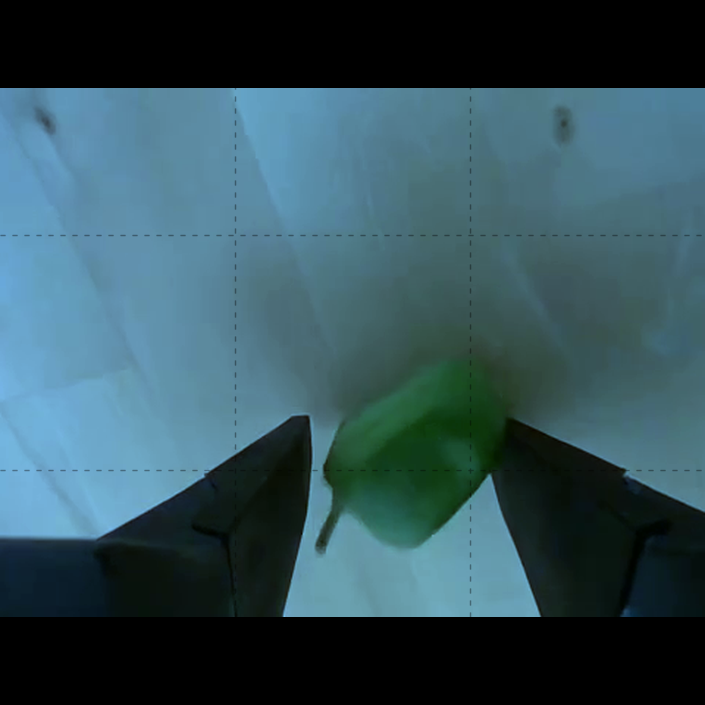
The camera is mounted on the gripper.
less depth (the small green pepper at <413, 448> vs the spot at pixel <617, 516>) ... spot at pixel <617, 516>
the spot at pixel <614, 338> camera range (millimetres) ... 95
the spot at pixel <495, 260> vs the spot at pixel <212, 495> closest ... spot at pixel <212, 495>
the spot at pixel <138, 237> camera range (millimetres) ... 106
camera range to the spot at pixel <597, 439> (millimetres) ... 104
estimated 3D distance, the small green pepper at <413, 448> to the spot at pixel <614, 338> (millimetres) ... 47
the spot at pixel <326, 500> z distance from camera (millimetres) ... 123
